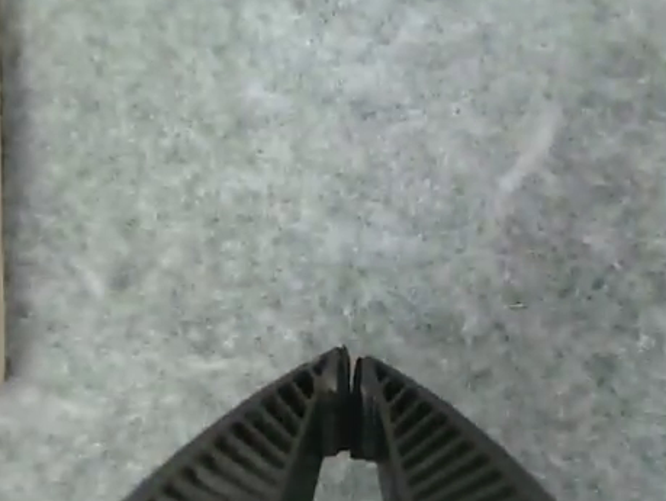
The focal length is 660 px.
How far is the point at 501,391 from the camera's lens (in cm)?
13.8

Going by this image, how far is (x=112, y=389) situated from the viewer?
13.7cm

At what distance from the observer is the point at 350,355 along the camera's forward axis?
13.9 centimetres

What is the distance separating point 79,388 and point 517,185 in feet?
0.34

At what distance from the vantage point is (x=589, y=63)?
15.2 cm

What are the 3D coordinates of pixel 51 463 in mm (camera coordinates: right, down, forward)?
(-55, 42, 134)

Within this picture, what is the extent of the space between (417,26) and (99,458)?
11.6 cm

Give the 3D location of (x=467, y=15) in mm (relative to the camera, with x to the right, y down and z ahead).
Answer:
(32, -55, 154)

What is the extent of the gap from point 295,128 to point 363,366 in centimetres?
5.7

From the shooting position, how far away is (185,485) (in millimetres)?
91

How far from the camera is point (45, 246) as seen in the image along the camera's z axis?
5.61 inches

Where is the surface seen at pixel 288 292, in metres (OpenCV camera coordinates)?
(-0.010, 0.009, 0.142)

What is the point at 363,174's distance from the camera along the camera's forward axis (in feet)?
0.48

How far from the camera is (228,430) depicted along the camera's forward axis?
0.10 meters

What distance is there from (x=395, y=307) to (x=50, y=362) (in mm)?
71

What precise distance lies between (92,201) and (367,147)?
0.198ft

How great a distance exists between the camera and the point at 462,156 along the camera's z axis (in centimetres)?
14.8

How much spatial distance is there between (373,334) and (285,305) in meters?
0.02
